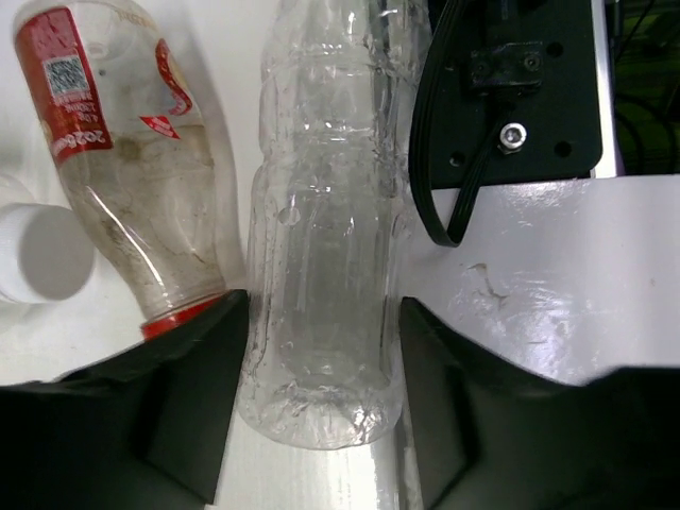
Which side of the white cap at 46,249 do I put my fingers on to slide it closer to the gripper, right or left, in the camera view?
left
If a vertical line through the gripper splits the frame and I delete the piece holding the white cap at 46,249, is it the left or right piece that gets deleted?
left
